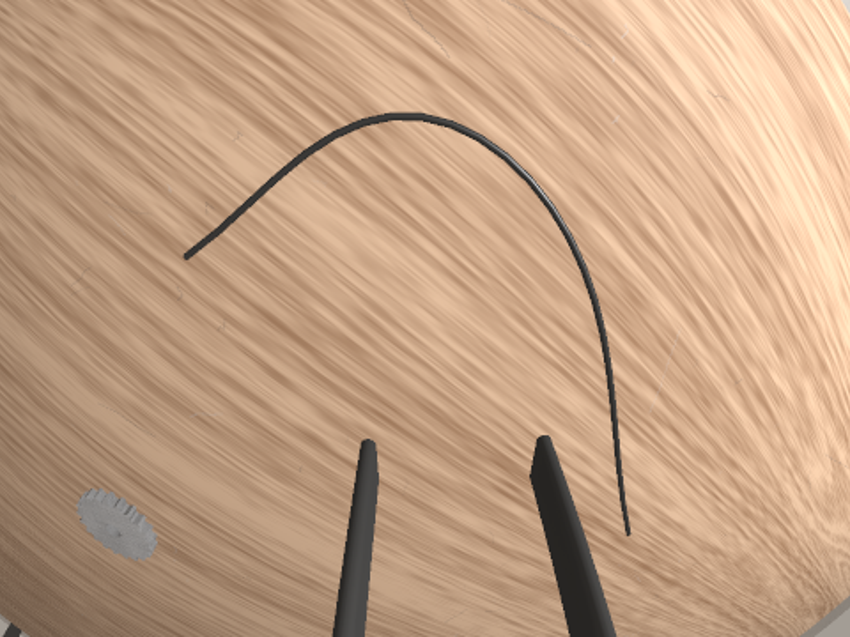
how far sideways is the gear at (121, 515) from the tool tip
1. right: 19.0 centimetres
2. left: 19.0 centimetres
2
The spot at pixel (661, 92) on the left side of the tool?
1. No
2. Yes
1
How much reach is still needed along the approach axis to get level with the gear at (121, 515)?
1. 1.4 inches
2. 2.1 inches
2
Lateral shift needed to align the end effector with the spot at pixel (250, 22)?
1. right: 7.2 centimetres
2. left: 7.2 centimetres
2
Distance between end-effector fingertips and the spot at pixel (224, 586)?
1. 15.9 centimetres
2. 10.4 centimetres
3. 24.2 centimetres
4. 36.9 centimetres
3
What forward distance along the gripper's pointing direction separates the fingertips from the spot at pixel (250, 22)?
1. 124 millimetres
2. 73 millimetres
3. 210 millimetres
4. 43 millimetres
2
